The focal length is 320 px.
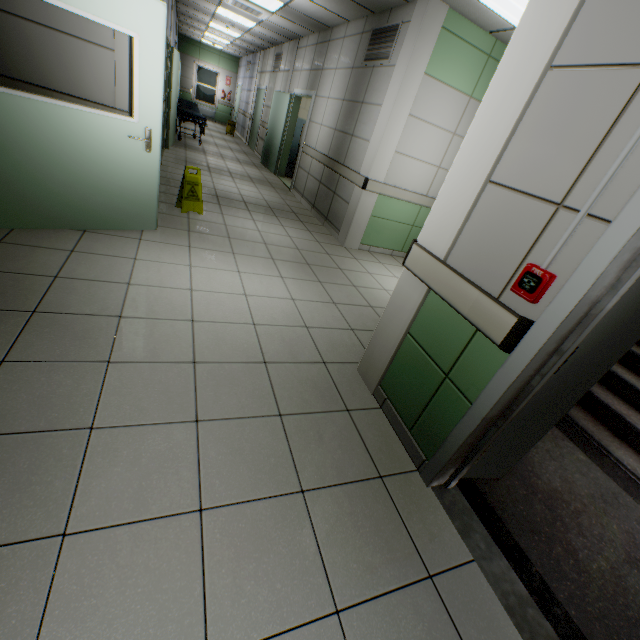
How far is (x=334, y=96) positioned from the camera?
20.5ft

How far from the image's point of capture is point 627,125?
1.19 m

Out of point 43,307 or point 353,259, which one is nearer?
point 43,307

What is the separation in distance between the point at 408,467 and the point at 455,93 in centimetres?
521

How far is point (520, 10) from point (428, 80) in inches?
45.6

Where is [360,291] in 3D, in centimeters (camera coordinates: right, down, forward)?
(52, -37, 412)

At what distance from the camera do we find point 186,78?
55.4 ft

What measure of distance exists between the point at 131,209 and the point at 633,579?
194 inches

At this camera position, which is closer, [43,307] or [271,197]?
[43,307]

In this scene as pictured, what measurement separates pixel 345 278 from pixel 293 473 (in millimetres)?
2988

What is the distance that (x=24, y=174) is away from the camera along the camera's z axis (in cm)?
273

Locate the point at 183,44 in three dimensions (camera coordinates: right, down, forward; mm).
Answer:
(-6872, -13869, 16109)

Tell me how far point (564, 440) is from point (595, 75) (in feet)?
8.73

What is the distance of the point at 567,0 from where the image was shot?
137cm

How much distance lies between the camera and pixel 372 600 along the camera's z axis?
1363 millimetres

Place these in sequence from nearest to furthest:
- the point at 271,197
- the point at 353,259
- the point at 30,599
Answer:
the point at 30,599 → the point at 353,259 → the point at 271,197

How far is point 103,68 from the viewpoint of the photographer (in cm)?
301

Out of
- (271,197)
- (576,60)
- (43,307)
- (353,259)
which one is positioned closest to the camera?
(576,60)

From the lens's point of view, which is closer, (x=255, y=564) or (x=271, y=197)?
(x=255, y=564)

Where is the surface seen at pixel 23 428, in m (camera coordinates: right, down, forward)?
(-1.41, 0.52, 1.52)

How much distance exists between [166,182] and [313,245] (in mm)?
2893

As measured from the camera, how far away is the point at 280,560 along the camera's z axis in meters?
1.39

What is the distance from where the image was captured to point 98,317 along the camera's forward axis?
7.54 ft
